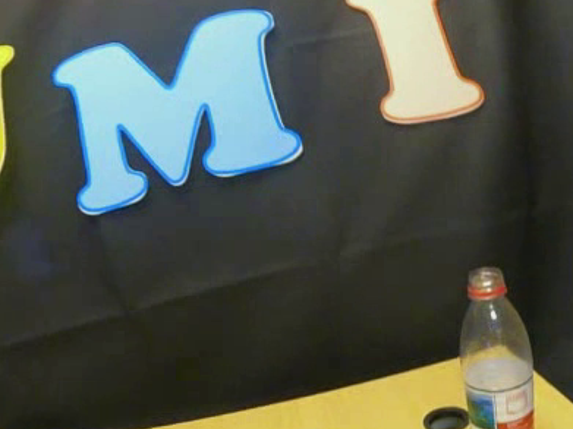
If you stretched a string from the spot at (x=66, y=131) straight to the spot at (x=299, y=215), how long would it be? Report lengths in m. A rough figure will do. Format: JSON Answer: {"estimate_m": 0.40}
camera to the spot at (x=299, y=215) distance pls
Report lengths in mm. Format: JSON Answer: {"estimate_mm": 678}
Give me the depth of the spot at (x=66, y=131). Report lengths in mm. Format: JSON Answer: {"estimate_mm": 680}
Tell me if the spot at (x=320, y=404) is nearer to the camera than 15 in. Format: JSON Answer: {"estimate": false}
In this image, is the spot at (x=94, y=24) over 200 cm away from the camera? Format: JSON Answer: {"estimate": false}
